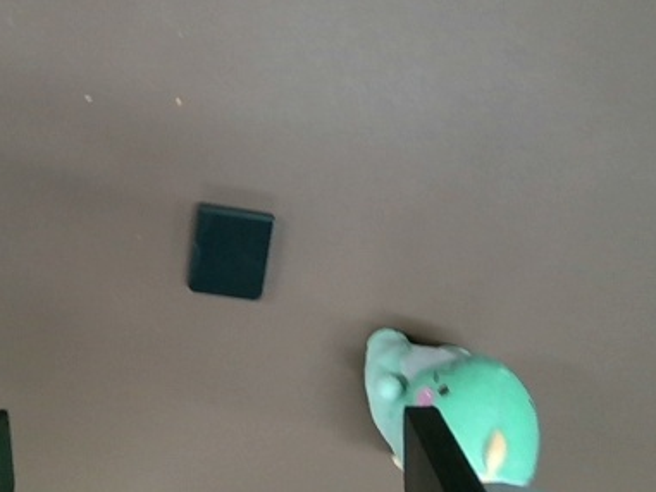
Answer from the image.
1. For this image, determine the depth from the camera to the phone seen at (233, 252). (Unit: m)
0.63 meters.
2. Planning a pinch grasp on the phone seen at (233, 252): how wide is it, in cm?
7 centimeters.
